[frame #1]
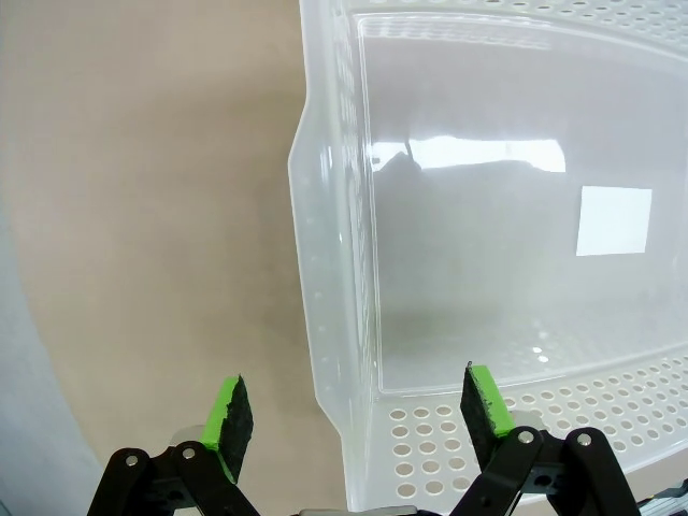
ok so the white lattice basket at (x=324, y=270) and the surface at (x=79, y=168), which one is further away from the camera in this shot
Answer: The surface at (x=79, y=168)
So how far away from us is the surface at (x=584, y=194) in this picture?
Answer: 17.9 cm
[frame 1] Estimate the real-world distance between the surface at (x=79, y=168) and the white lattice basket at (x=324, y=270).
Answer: 14.6 cm
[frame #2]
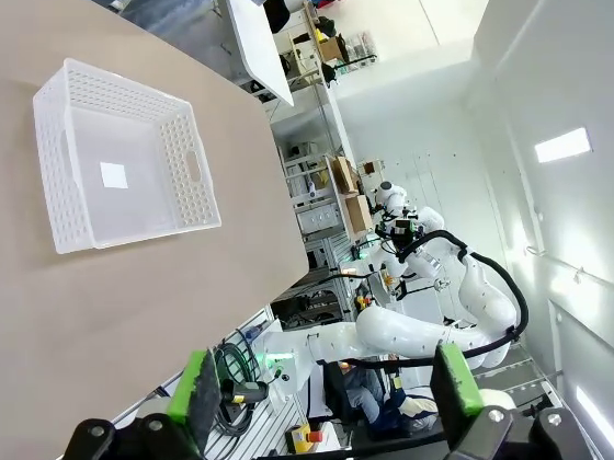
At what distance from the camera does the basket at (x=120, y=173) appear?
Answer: 61.1 cm
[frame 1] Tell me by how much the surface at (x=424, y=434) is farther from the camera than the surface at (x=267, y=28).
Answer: 3.2 cm
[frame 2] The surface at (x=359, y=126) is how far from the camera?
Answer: 450.0 cm
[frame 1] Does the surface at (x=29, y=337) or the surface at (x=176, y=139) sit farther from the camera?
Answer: The surface at (x=29, y=337)
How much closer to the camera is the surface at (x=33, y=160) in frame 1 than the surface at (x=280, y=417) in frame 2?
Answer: 113.5 cm
